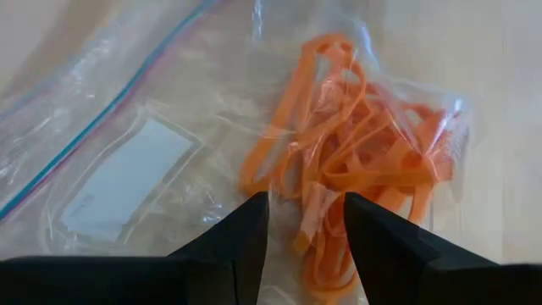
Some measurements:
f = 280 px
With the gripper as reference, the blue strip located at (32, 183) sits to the left.
